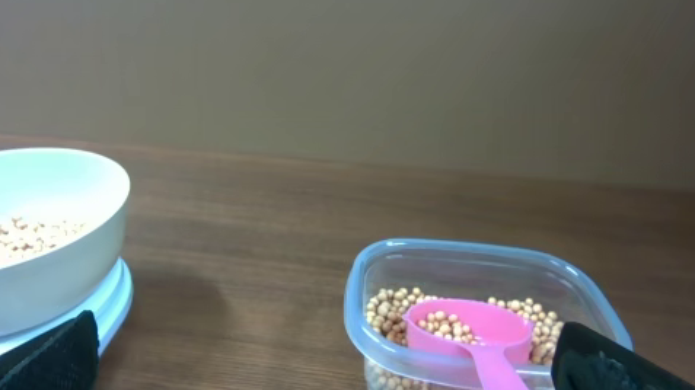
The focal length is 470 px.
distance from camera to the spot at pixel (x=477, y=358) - 24.5 cm
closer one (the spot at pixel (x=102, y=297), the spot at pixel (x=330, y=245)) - the spot at pixel (x=102, y=297)
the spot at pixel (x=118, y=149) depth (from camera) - 61.9 cm
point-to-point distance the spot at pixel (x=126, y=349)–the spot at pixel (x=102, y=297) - 4.1 cm
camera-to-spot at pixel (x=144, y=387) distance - 30.2 cm
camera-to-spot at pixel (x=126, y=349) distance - 32.7 cm
